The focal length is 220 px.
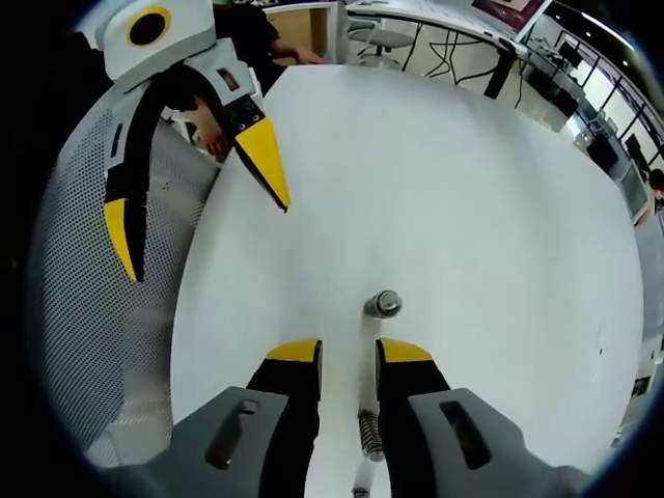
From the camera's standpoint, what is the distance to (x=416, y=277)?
173 millimetres

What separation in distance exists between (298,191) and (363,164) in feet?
0.238

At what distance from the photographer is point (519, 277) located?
171mm

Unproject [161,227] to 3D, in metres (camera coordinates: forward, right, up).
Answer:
(0.167, -0.181, 0.017)

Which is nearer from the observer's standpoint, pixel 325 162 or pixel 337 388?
pixel 337 388

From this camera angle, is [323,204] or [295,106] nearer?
[323,204]

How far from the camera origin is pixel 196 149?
187 millimetres

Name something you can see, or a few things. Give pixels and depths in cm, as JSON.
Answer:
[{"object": "upright pin", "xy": [387, 303], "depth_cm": 13.6}]

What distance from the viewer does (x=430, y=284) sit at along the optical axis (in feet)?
0.560

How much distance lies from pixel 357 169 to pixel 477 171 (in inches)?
5.86

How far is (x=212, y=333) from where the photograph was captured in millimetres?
154

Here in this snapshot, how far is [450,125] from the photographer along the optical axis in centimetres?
24.8

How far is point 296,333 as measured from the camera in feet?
0.515

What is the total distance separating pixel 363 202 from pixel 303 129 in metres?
0.127

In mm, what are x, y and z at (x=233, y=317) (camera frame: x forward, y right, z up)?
(160, -88, -61)

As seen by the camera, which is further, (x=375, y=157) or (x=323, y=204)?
(x=375, y=157)

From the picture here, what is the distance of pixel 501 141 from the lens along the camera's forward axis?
245 mm

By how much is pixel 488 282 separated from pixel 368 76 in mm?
357
